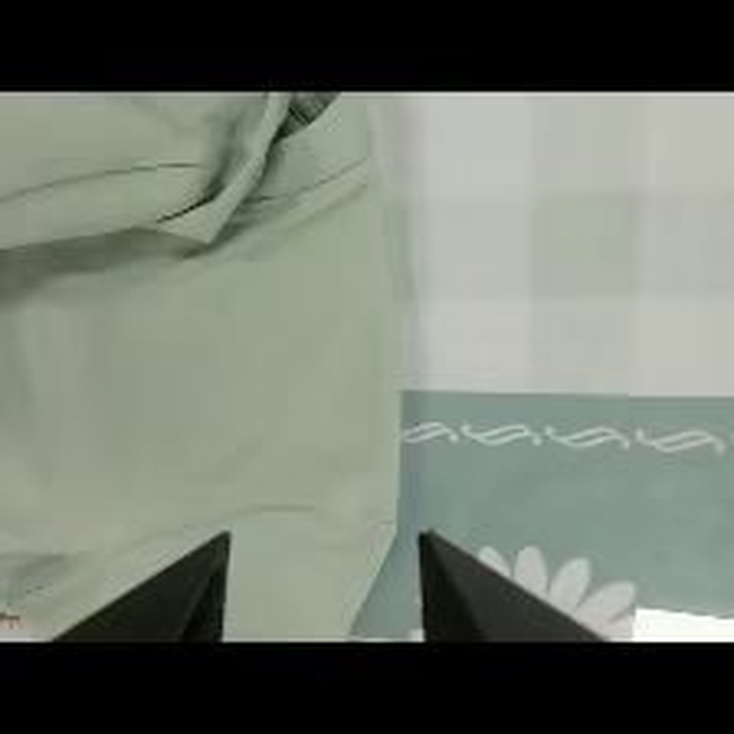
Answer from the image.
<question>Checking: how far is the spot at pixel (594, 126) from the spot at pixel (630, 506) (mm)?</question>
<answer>157</answer>
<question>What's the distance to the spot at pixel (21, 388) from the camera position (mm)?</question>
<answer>404</answer>
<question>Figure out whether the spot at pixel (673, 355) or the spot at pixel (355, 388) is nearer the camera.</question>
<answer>spot at pixel (673, 355)</answer>
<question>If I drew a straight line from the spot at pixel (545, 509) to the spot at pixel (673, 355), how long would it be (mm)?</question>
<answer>85</answer>
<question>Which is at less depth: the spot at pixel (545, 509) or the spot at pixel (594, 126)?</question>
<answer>spot at pixel (594, 126)</answer>
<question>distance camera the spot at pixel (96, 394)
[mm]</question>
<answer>392</answer>
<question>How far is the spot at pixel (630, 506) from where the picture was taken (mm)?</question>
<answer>324</answer>
